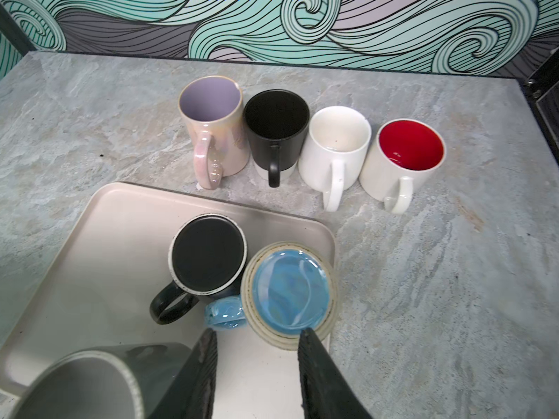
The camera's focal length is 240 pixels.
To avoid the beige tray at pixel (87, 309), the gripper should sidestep right.
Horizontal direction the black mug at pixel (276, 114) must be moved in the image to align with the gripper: left.
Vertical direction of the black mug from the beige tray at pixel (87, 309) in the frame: up
